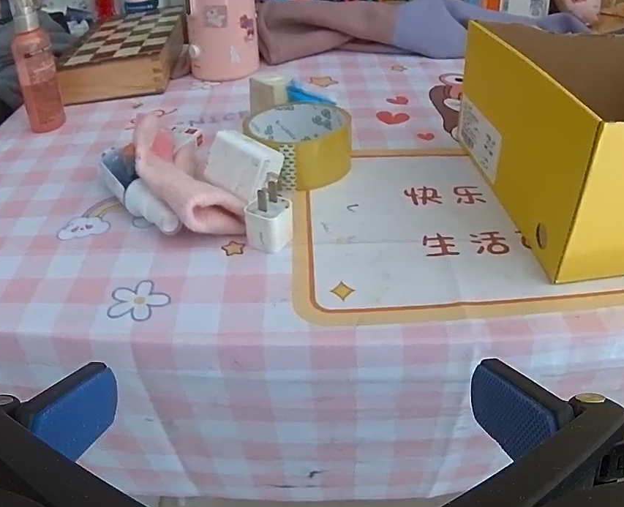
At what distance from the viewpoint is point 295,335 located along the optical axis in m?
0.308

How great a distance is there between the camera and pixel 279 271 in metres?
0.352

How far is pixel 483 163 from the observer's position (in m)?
0.440

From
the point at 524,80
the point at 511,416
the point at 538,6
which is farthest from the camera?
the point at 538,6

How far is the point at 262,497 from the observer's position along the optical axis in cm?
41.5

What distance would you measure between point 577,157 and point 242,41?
1.453ft

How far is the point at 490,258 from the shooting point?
0.359 metres

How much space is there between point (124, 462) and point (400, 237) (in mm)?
271

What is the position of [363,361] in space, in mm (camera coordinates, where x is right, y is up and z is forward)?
(29, -61, 305)

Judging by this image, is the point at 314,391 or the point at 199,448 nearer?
the point at 314,391

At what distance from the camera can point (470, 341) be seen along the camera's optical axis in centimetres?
30.2

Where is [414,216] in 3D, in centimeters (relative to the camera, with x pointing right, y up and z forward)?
(7.5, 2.7, 39.7)

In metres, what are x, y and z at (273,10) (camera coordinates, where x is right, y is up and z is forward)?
(-0.052, 0.337, 0.706)

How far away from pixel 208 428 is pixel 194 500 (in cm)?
13.0

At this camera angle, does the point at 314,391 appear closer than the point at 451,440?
Yes

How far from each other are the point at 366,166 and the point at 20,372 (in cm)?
31.5

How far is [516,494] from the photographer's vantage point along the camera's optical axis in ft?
0.218

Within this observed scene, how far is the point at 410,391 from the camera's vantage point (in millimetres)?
316

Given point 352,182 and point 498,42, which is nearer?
point 498,42

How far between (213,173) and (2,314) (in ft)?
0.610

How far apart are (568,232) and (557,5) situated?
2.065 ft

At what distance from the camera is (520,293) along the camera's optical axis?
331 mm

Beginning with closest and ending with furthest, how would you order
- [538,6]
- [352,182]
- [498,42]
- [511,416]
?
[511,416]
[498,42]
[352,182]
[538,6]
